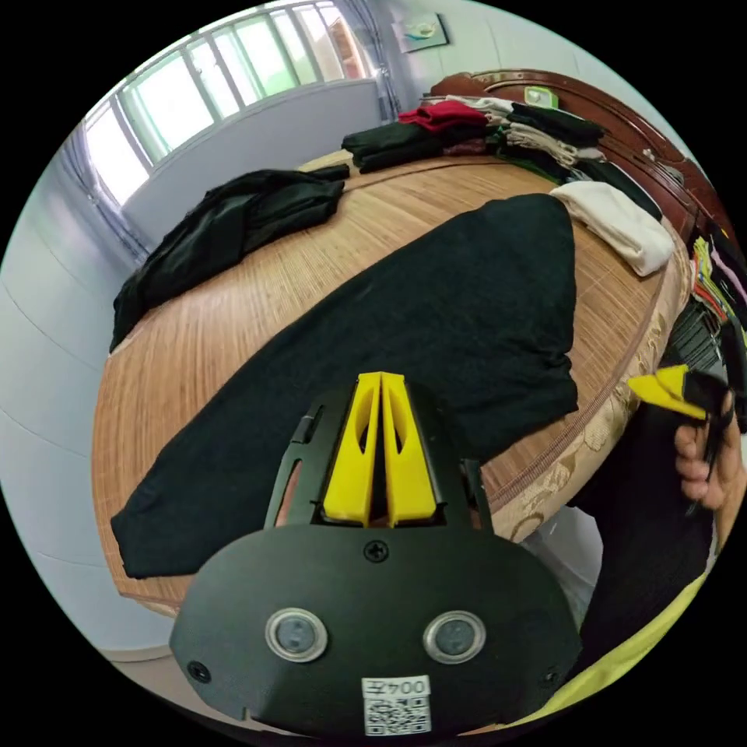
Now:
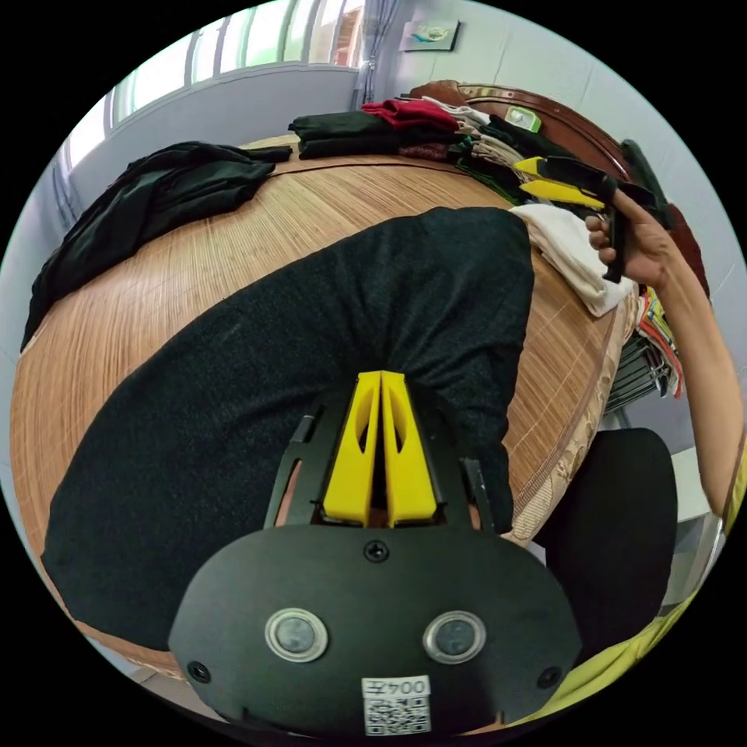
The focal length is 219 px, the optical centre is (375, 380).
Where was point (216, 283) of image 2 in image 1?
[335, 274]
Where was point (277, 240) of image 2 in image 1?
[373, 241]
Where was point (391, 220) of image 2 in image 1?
[457, 216]
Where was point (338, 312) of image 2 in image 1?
[439, 280]
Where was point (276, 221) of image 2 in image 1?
[365, 227]
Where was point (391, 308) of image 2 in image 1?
[474, 276]
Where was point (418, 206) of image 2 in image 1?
[475, 201]
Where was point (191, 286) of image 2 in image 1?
[313, 278]
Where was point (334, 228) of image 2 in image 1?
[414, 227]
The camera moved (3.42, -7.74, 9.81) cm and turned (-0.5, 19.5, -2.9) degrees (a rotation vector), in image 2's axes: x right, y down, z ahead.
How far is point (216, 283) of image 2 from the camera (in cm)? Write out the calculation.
Same point in image 1: (335, 274)
Lens distortion: too large to triangulate
Depth by eye ≈ 25.0 cm
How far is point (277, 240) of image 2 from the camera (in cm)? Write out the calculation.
Same point in image 1: (373, 241)
Lens distortion: too large to triangulate
Depth by eye ≈ 30.4 cm
